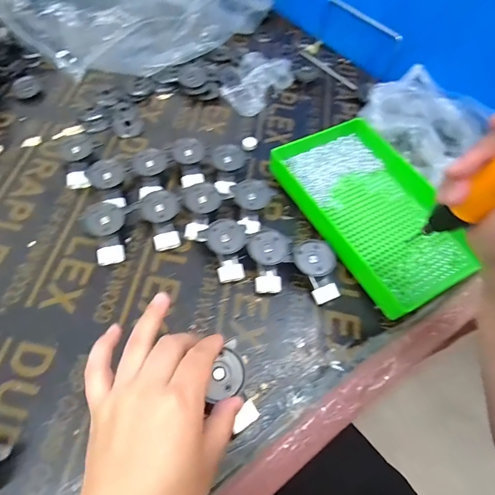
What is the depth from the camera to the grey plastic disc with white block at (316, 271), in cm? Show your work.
Opposite edges: (304, 240), (335, 299)
True size across the line of sight ≈ 7.3 cm
Apparent size = √((335 - 304)² + (299 - 240)²) = 67 px
Focal length ≈ 350 px
Depth = focal length · true size / apparent size = 350 · 7.3 / 67 = 38.1 cm
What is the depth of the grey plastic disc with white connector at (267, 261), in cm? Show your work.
Opposite edges: (268, 229), (268, 294)
True size across the line of sight ≈ 7.2 cm
Apparent size = 294 - 229 = 65 px
Depth = focal length · true size / apparent size = 350 · 7.2 / 65 = 38.8 cm
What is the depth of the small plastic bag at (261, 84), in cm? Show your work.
Opposite edges: (233, 108), (288, 59)
True size across the line of sight ≈ 11.8 cm
Apparent size = √((288 - 233)² + (108 - 59)²) = 74 px
Depth = focal length · true size / apparent size = 350 · 11.8 / 74 = 55.8 cm
